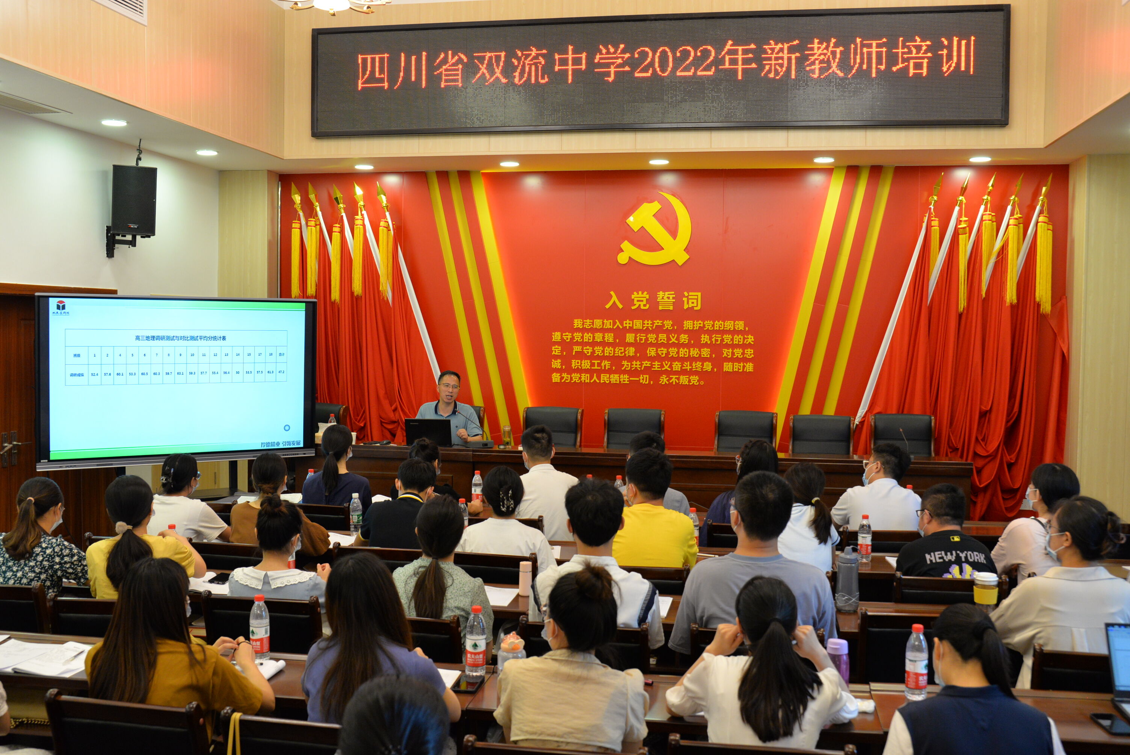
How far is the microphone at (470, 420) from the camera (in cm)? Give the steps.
Edges: (474, 405), (474, 438)
Actual span across the view ≈ 25.8 cm
Apparent span = 438 - 405 = 33 px
Focal length ≈ 1100 px
Depth = focal length · actual span / apparent span = 1100 · 25.8 / 33 = 860.0 cm
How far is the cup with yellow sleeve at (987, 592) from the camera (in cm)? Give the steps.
Edges: (987, 572), (986, 612)
Actual span across the view ≈ 16.2 cm
Apparent span = √((987 - 986)² + (612 - 572)²) = 40 px
Depth = focal length · actual span / apparent span = 1100 · 16.2 / 40 = 445.5 cm
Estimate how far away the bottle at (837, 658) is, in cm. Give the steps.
Edges: (841, 639), (845, 683)
Actual span across the view ≈ 14.2 cm
Apparent span = √((845 - 841)² + (683 - 639)²) = 44 px
Depth = focal length · actual span / apparent span = 1100 · 14.2 / 44 = 355.0 cm
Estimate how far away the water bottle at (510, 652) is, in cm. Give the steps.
Edges: (515, 632), (500, 672)
Actual span across the view ≈ 14.1 cm
Apparent span = √((515 - 500)² + (672 - 632)²) = 43 px
Depth = focal length · actual span / apparent span = 1100 · 14.1 / 43 = 360.7 cm
